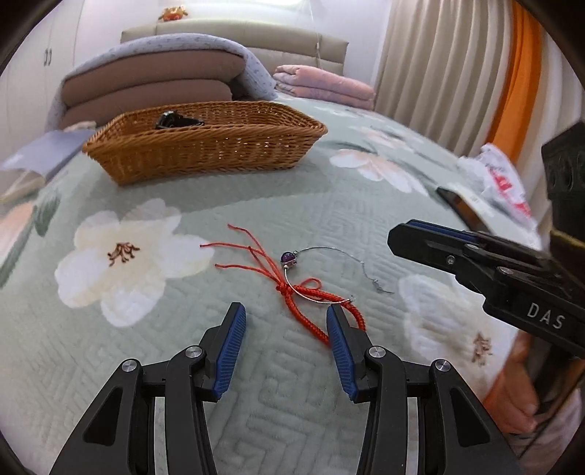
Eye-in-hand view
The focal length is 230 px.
point [161, 235] or point [122, 102] in front: point [161, 235]
point [263, 269] depth (from camera) (mm): 153
point [263, 269] / point [348, 215] distance (mm): 111
camera range to point [329, 358] (mm): 114
depth at point [348, 215] (mm): 217
depth at point [255, 232] (mm): 179
camera depth of point [158, 166] (mm): 203
